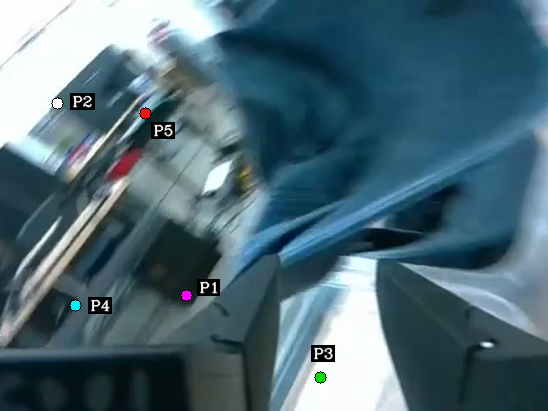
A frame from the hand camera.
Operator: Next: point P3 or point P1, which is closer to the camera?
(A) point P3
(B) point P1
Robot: A
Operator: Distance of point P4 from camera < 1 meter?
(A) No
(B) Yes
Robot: A
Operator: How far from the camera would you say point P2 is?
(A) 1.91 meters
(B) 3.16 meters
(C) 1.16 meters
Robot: B
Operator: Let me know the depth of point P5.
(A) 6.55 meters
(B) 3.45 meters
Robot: B
